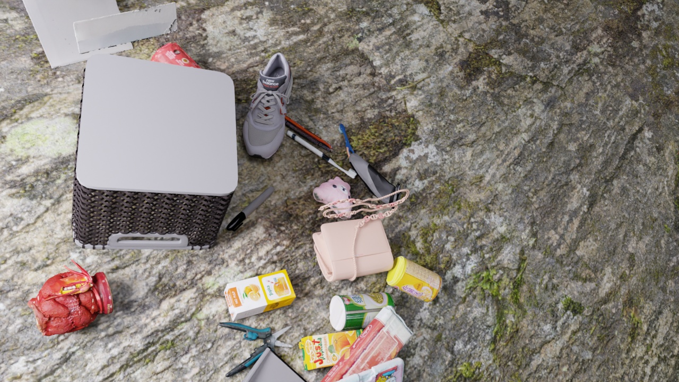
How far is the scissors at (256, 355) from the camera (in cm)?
88.0
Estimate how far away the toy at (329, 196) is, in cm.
106.1
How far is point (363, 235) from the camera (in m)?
0.902
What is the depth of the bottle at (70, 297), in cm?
75.9
